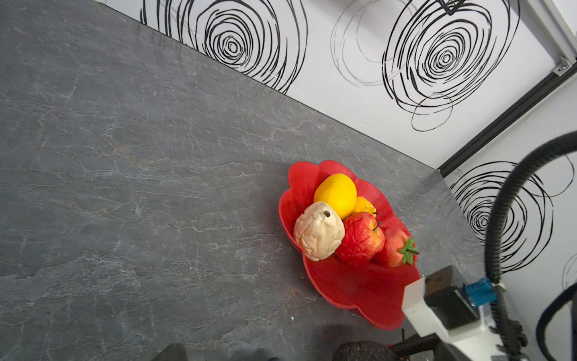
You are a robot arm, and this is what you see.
Ranking the point at (553, 75) and the cream lumpy fruit at pixel (319, 231) by distance from the camera, which comes out farther? The point at (553, 75) is deeper.
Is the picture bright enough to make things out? Yes, the scene is evenly lit and the main objects are easy to see.
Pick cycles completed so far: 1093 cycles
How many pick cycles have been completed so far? 1093 cycles
Q: distance between the red fruit bowl at pixel (354, 286) and the point at (375, 104), in mm? Estimated: 502mm.
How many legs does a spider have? Eight legs
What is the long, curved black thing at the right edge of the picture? A ridged black hose or cable
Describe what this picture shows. A red scalloped bowl holding several fruit-like items sits on a grey marbled surface, near white walls with black swirling circles and some robot equipment.
Please determine how far apart the cream lumpy fruit at pixel (319, 231) and the point at (330, 167) are. Use mm. About 159mm, straight-line.
